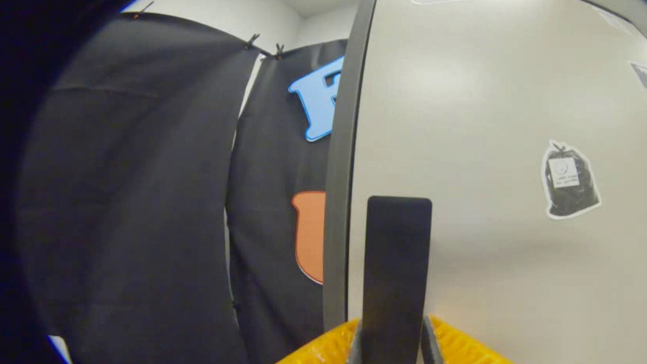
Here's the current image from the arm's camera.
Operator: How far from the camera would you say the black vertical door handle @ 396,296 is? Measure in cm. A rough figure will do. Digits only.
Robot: 11
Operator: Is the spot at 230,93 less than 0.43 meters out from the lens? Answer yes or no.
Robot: no
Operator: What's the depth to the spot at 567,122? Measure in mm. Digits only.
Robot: 107
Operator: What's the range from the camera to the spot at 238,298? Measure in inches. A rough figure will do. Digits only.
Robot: 33
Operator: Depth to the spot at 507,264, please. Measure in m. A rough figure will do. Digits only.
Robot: 0.11
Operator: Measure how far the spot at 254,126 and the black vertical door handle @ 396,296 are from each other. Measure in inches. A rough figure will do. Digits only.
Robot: 37
